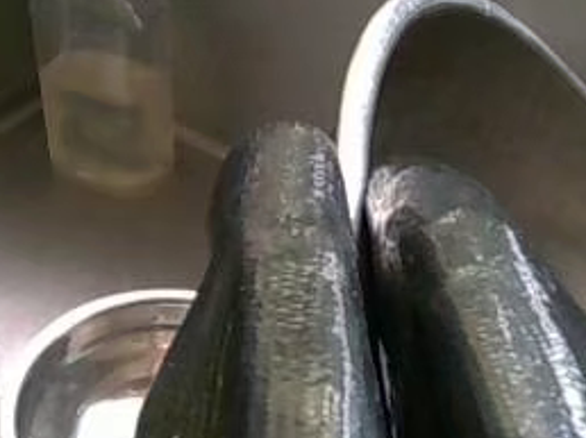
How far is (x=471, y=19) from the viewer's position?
0.157m

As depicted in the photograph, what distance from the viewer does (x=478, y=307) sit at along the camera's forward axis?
0.067m

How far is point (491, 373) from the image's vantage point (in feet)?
0.207

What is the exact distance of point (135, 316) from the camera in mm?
452

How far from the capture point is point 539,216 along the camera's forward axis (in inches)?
7.68

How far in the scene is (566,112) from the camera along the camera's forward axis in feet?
0.617

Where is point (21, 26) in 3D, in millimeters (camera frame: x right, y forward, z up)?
(-177, 581, 127)

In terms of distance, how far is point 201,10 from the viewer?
0.557 meters

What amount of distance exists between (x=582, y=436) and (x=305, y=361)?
1.8 cm

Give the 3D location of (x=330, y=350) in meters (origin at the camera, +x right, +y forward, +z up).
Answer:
(0.002, 0.062, -0.009)

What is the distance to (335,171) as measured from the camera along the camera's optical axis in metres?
0.084

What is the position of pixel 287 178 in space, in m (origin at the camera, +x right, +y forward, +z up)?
(-0.001, 0.079, 0.004)

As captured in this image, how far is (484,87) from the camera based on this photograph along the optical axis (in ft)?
0.575

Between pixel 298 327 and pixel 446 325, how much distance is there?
1.2cm
